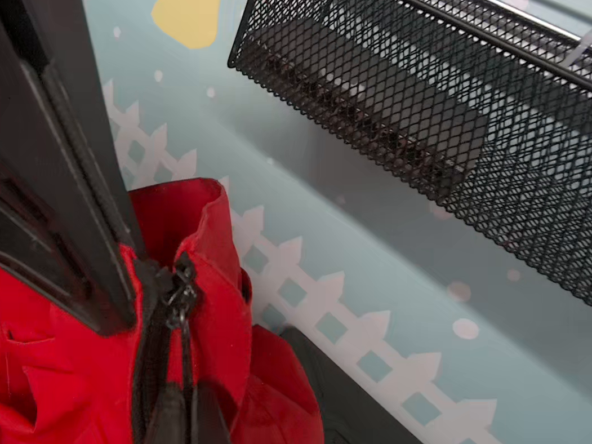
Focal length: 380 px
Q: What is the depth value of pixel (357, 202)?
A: Estimated at 46.7 cm.
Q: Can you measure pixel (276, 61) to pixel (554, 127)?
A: 15.2 cm or so.
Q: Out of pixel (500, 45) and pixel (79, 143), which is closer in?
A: Pixel (79, 143) is nearer the lens.
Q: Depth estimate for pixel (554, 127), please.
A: The camera is 22.5 cm from pixel (554, 127).
